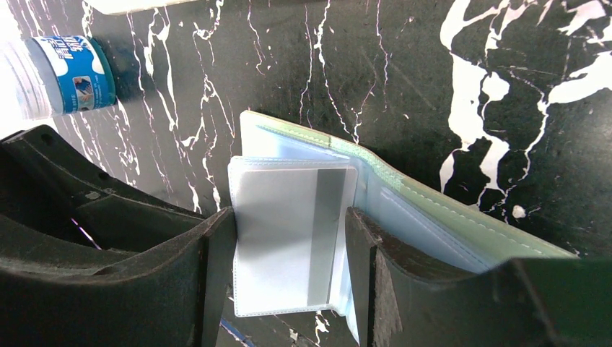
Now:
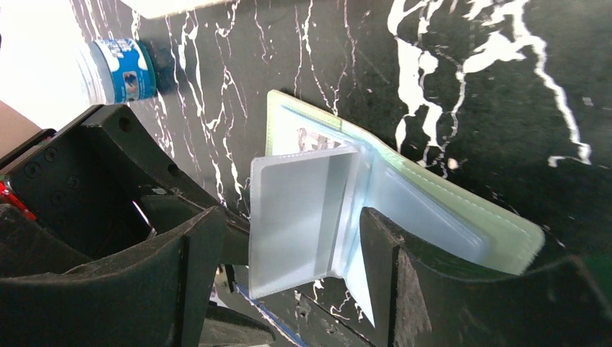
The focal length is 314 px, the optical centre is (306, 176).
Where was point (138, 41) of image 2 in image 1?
[91, 39]
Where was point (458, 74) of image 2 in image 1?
[540, 103]
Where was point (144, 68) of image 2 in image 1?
[100, 72]
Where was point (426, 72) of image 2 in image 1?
[490, 99]
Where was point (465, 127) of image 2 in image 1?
[543, 170]
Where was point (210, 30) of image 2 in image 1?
[186, 30]
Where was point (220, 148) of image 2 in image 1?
[199, 169]
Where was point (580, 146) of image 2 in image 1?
out of view
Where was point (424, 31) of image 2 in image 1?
[493, 47]
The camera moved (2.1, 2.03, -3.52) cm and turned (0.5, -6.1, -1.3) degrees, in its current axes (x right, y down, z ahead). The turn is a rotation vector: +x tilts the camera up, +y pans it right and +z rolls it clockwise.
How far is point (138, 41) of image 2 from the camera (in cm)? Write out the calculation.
Same point in image 1: (91, 39)
Lens distortion: small
Corrected for the turn = (91, 39) rotated by (-0.5, 6.1, 1.3) degrees = (140, 47)
Disparity in y = 47 - 41 = 6 px, too small to triangulate
Estimated depth ≈ 32.8 cm
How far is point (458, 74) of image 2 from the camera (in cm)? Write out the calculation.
Same point in image 1: (540, 103)
Lens distortion: small
Corrected for the turn = (540, 103) rotated by (-0.5, 6.1, 1.3) degrees = (598, 105)
Disparity in x = 598 - 458 = 140 px
Pixels from centre = 598 - 306 = 292 px
Depth = (focal length × move right - pixels from centre × move ahead) / disparity = (314 × 2.1 - 292 × (-3.52)) / 140 = (659.4 - (-1027.84)) / 140 = 1687.24 / 140 = 12.1 cm
